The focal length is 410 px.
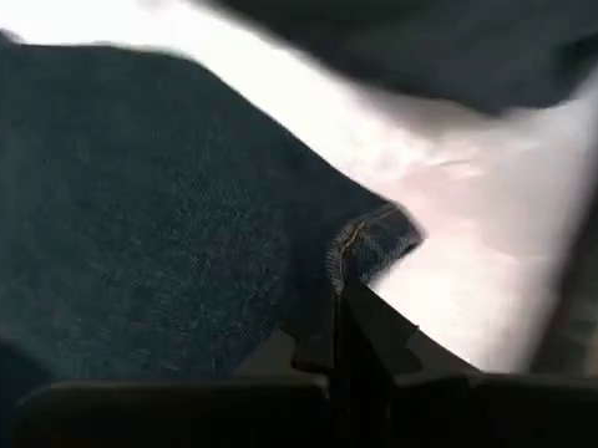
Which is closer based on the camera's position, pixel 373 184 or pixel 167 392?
pixel 167 392

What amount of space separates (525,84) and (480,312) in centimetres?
12.8

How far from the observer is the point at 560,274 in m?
0.235

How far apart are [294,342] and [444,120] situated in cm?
20.4

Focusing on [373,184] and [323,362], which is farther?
[373,184]

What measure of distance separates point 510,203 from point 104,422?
0.250 m

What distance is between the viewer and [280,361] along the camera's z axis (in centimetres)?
6.2

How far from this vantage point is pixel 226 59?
228mm

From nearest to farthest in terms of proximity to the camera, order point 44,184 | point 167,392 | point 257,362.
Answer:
point 167,392, point 257,362, point 44,184

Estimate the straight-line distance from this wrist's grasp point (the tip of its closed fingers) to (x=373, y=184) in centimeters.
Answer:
13.7

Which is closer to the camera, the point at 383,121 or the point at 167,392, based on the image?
the point at 167,392

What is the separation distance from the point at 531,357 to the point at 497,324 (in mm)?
26

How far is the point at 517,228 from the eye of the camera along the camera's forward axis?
0.238m

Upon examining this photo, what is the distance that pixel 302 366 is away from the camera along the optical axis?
6.1 centimetres

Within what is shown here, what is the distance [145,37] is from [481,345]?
263 mm

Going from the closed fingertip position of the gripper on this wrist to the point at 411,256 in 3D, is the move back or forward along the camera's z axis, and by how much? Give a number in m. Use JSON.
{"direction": "forward", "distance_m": 0.128}

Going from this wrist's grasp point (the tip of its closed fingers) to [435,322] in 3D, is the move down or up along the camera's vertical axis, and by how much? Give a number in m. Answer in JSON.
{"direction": "down", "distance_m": 0.039}

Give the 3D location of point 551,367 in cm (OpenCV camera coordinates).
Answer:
(14.1, 8.1, 22.6)

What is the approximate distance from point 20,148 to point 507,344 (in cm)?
29.2

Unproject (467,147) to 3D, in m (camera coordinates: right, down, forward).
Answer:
(0.099, -0.045, 0.237)

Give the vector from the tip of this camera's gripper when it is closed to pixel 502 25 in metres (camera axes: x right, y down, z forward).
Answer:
(0.086, -0.112, 0.080)

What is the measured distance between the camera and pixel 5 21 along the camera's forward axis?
222 millimetres

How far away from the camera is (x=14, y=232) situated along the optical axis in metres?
0.202

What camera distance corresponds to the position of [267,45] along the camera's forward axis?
22.9 cm

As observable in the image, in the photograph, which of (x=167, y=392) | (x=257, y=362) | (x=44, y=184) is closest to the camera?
(x=167, y=392)

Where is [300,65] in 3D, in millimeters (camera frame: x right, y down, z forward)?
(1, -91, 231)

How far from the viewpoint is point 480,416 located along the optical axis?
3.7cm
